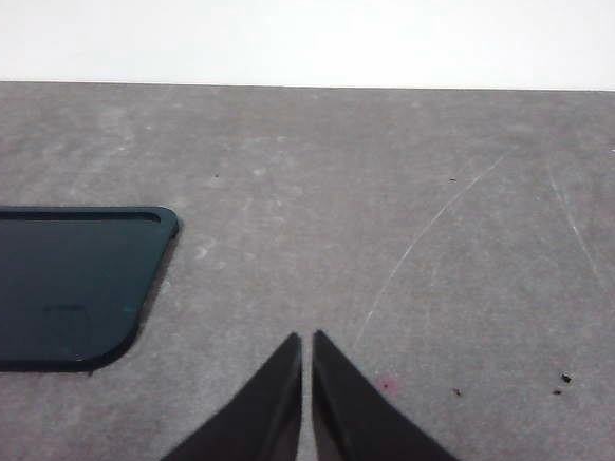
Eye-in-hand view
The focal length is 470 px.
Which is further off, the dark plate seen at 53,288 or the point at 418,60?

The point at 418,60.

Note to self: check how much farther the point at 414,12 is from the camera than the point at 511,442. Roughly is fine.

398 millimeters.

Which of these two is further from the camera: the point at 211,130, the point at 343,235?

The point at 211,130.

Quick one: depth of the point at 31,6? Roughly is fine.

624 millimeters.

